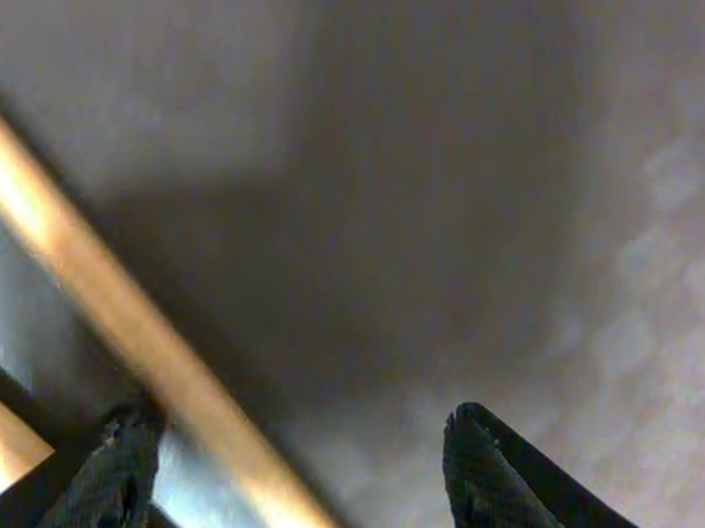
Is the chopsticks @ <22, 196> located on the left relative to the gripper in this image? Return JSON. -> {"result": true}
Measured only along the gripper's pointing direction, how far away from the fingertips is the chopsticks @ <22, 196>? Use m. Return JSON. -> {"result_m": 0.014}
